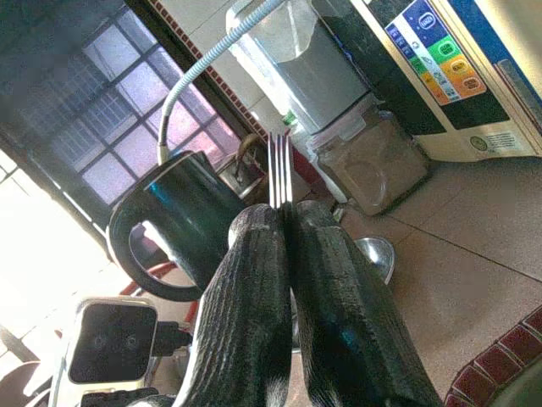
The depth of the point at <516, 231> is twenty-eight centimetres.
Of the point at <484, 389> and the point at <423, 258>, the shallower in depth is the point at <484, 389>.
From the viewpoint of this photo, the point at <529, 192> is thirty centimetres away.
